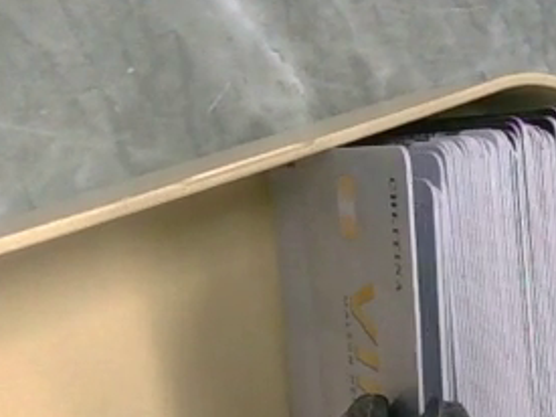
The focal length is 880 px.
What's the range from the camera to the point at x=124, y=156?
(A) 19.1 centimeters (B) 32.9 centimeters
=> (A)
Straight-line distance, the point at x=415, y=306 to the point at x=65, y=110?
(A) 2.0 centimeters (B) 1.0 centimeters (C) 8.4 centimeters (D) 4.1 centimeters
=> (C)
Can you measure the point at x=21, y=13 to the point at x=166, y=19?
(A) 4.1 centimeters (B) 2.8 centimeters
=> (B)
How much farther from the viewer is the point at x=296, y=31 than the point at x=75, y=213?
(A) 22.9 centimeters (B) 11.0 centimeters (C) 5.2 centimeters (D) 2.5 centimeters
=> (C)
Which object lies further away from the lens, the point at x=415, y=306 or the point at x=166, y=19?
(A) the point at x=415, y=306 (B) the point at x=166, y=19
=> (B)
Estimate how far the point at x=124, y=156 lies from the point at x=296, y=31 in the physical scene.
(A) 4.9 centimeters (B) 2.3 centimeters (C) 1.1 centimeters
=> (A)
